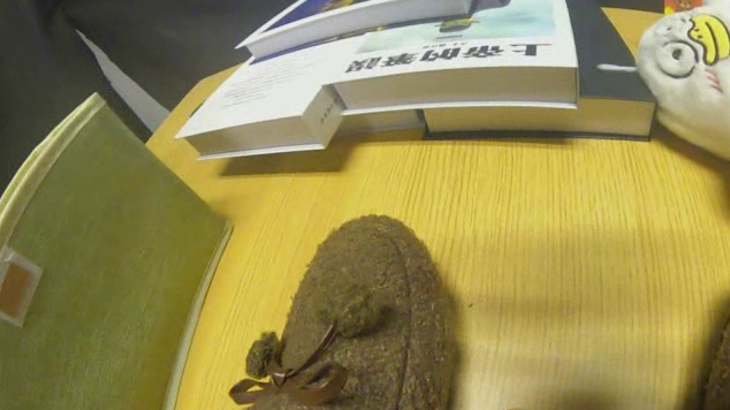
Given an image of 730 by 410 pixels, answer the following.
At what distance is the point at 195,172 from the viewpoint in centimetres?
42.7

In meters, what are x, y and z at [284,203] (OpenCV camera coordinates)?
(-0.066, -0.003, 0.308)

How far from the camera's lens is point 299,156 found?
0.34 metres

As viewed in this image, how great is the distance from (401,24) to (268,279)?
25.4 centimetres

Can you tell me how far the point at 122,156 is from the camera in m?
0.22

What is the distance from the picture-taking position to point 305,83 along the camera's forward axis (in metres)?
0.28

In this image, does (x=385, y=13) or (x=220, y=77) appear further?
(x=220, y=77)

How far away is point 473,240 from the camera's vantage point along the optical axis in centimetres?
21.3

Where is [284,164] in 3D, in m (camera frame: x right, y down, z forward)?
(-0.074, -0.045, 0.344)

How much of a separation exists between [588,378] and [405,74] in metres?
0.22

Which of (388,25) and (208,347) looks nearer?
(208,347)

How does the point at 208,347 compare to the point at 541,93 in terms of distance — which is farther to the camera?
the point at 208,347

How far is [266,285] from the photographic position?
0.852ft

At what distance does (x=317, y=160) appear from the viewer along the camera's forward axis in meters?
0.33

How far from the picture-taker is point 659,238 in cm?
16.3

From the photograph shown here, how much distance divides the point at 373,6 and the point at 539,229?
0.810 ft

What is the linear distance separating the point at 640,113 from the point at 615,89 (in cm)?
2.4

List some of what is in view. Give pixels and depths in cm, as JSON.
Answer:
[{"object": "table", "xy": [592, 222], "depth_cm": 18.7}, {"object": "green fabric box", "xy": [97, 303], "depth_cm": 19.1}]
